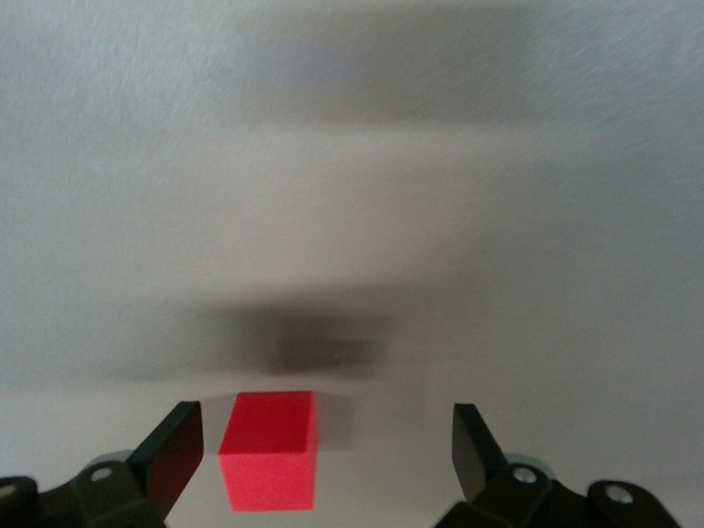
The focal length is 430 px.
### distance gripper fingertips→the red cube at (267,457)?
Measured from the fingertips, the red cube at (267,457) is 1.0 in away.

